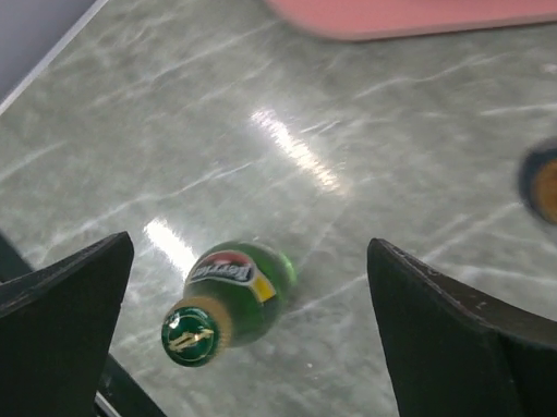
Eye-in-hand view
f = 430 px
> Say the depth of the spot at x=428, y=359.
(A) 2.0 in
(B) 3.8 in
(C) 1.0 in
B
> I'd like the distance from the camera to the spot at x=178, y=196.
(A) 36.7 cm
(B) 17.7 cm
A
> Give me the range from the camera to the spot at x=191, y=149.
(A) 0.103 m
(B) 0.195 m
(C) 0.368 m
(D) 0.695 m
C
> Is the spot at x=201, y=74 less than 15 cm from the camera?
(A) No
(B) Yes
A
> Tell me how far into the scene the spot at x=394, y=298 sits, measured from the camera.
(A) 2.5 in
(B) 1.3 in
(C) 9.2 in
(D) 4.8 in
D
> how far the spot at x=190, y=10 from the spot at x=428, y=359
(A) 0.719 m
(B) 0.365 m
B
